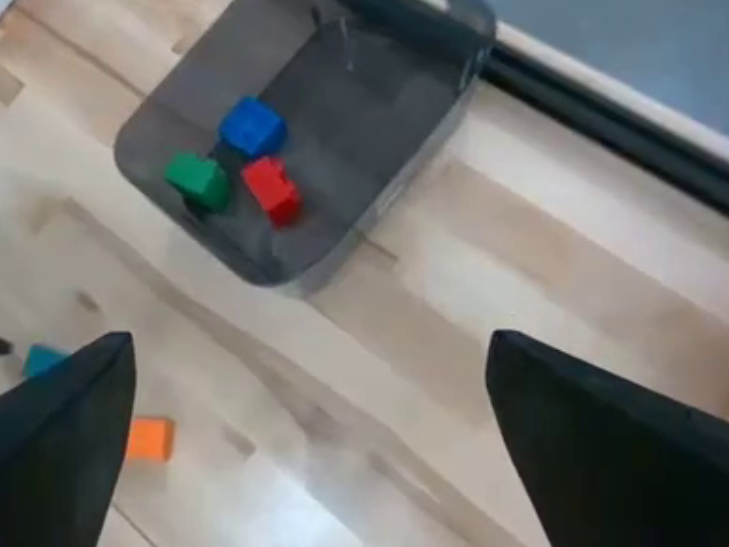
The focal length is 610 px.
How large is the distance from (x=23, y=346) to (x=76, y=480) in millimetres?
377

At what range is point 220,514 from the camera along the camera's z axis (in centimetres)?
36.2

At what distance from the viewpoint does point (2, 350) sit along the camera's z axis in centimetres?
31.1

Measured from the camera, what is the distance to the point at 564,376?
9.1cm

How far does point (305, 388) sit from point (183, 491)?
9.9 cm

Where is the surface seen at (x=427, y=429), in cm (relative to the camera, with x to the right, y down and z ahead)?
(3.5, 9.0, 36.5)

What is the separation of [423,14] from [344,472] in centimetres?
27.7

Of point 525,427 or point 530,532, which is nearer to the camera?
point 525,427

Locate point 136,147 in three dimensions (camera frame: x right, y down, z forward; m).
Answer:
(-0.134, -0.074, 0.343)

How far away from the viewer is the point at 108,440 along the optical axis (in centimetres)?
8.6

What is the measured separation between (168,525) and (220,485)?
0.041 m

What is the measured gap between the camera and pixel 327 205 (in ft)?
1.309

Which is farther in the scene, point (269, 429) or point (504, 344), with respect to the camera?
point (269, 429)

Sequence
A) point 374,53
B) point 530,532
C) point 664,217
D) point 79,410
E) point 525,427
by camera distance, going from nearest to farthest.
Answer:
1. point 79,410
2. point 525,427
3. point 530,532
4. point 664,217
5. point 374,53

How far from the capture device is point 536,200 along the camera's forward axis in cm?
39.1

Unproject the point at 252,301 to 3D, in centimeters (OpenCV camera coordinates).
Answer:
(-7.3, 1.8, 39.0)

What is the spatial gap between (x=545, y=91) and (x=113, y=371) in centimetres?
35.9

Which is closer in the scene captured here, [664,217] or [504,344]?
[504,344]

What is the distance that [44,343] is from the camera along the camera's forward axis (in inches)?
15.48

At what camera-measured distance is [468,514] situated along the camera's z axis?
35.4 cm

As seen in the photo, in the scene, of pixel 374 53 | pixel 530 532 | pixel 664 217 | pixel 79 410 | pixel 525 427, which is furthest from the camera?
pixel 374 53

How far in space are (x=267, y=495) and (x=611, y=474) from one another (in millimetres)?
314

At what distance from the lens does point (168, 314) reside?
392mm
